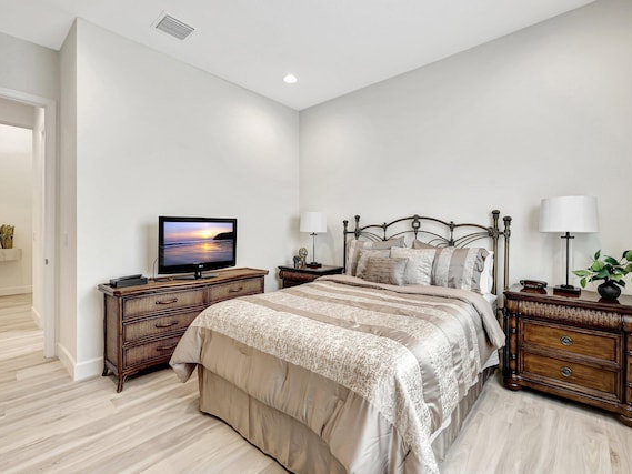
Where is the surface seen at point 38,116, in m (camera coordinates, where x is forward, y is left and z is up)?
(3.99, 3.43, 1.50)

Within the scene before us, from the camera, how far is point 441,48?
10.3 feet

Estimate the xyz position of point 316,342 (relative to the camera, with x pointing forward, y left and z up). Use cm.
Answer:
(158, 0, -52)

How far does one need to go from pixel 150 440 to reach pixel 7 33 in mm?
3624

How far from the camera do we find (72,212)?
283cm

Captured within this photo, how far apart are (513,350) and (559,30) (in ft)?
8.85

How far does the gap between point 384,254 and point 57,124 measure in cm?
345

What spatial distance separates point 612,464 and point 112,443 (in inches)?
111

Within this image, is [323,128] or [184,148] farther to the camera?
[323,128]

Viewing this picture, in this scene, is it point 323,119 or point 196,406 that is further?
point 323,119

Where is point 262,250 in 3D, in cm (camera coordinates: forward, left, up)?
(431, 71, -18)

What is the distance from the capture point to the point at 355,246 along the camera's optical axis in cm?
359

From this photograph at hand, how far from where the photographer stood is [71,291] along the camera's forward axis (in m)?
2.90

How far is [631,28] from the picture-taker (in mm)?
2425

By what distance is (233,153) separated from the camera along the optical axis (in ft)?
13.0

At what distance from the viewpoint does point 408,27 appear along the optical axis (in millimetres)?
2821

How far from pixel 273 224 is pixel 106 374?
8.13ft

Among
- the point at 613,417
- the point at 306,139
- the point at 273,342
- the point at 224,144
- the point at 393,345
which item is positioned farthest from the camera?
the point at 306,139

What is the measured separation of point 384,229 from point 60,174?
344 centimetres

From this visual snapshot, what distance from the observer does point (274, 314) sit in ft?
6.39

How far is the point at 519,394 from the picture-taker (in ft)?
8.11

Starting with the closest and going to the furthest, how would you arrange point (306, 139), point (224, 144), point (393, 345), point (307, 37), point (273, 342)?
point (393, 345) < point (273, 342) < point (307, 37) < point (224, 144) < point (306, 139)

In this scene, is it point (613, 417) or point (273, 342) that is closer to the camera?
point (273, 342)
